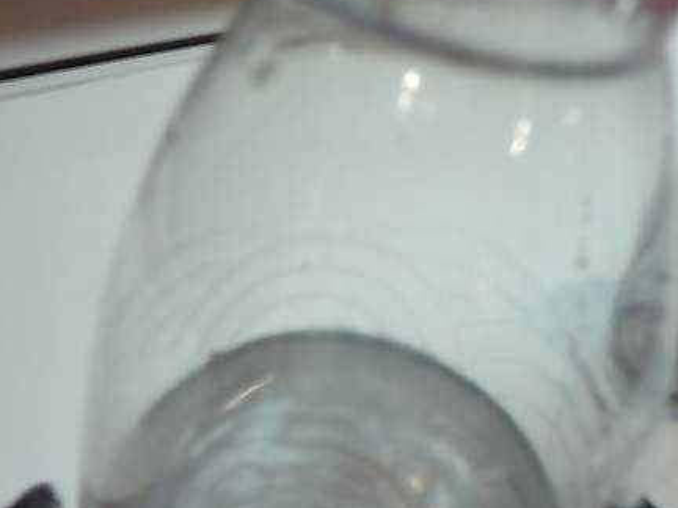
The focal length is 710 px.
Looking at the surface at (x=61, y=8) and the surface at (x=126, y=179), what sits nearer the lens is the surface at (x=126, y=179).
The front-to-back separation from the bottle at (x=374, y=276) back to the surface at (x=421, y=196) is 5.1 centimetres.
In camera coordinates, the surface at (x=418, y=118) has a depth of 42.4 centimetres.
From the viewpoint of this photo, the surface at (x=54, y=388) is 25.9 centimetres away.
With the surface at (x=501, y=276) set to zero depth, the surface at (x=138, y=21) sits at 13.5 centimetres.
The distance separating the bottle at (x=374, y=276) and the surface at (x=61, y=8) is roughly 29.1 centimetres.
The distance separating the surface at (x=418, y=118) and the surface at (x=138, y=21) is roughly 19.3 centimetres.
